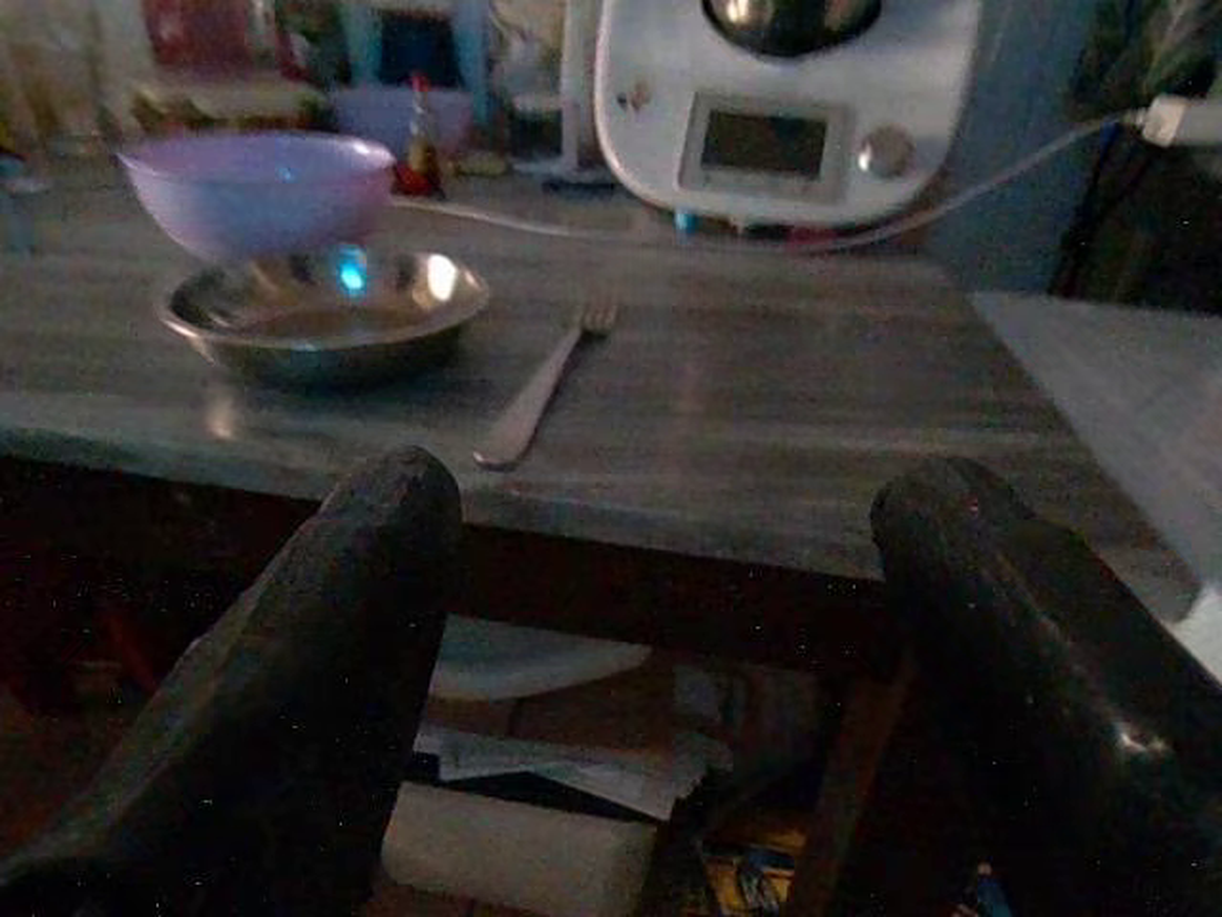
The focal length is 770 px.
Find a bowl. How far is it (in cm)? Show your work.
Pixel: (231, 195)
Edge pixels: (139, 199), (387, 192)
Span in the image = √((387 − 139)² + (199 − 192)²) = 248 px
Physical span ≈ 12.4 cm
Depth = focal length × physical span / span in the image = 770 × 12.4 / 248 = 38.5 cm
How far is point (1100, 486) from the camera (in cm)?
29.5
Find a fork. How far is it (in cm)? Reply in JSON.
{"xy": [510, 434], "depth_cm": 29.7}
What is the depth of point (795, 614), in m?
0.272
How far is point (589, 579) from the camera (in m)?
0.277
